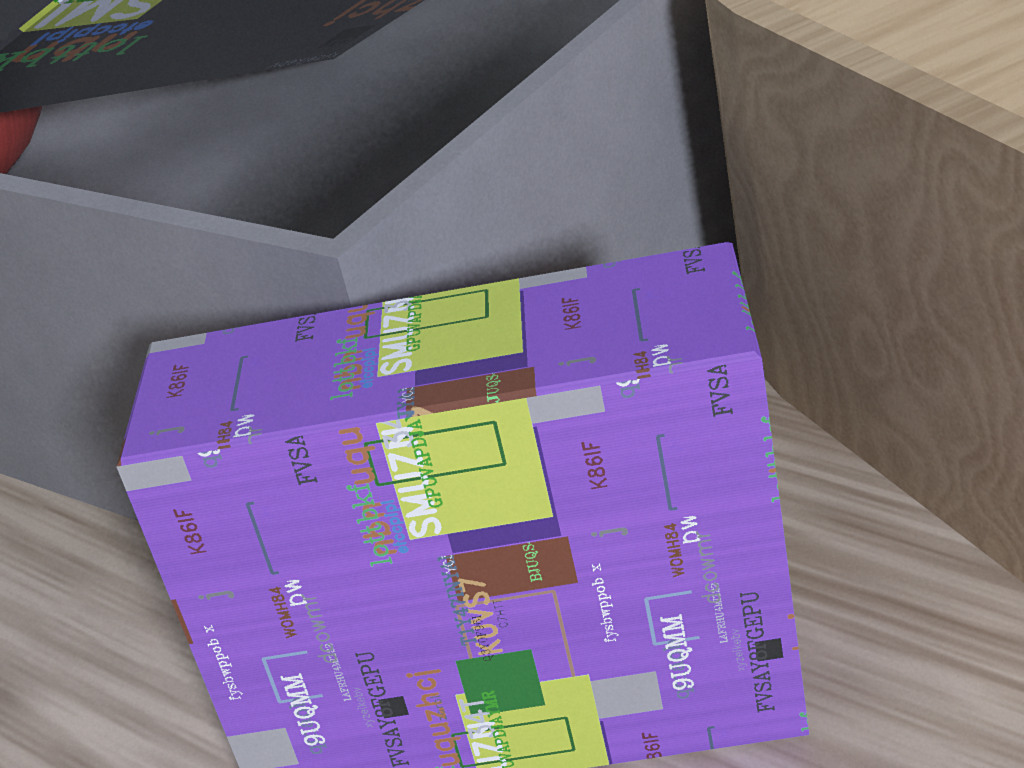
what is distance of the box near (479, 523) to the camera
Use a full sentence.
The range from the camera to the box near (479, 523) is 0.232 m.
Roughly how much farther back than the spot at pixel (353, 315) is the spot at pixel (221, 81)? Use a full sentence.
Behind the spot at pixel (353, 315), at a greater camera distance, sits the spot at pixel (221, 81), by 0.252 m.
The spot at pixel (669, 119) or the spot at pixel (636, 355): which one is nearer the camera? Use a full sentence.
Between the spot at pixel (669, 119) and the spot at pixel (636, 355), the one closer to the camera is the spot at pixel (636, 355).
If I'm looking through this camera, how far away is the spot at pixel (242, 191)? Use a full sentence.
The spot at pixel (242, 191) appears at a camera distance of 0.436 m.
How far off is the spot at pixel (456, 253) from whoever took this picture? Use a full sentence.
The spot at pixel (456, 253) is at a depth of 0.275 m.
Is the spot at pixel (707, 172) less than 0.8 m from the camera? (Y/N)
Y.
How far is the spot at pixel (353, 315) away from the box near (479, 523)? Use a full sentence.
Between the spot at pixel (353, 315) and the box near (479, 523), the distance is 0.036 m.
